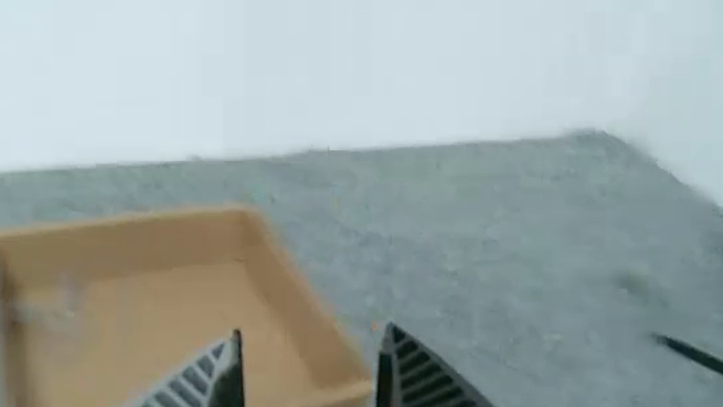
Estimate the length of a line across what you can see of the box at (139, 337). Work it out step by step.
True span ≈ 15.9 cm
Endpoints: (1, 353), (331, 317)
Span in the image = √((331 − 1)² + (353 − 317)²) = 332 px
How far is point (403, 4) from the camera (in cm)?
48.7
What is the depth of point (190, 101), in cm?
46.0
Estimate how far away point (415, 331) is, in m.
0.366
